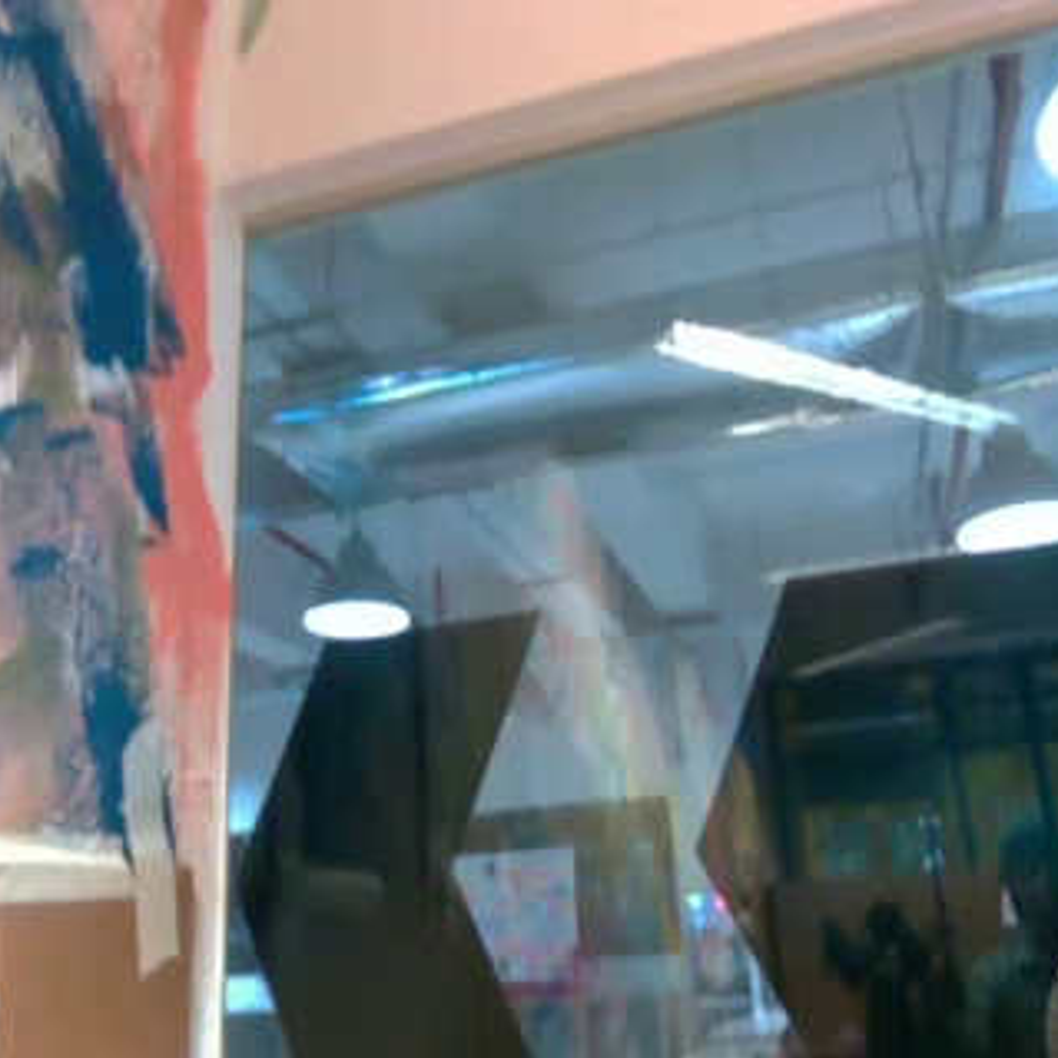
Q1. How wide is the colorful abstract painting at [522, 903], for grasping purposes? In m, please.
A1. 0.08 meters.

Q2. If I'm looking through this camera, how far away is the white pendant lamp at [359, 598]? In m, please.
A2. 0.94 meters.

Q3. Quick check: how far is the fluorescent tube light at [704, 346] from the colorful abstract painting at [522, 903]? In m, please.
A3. 0.47 meters.

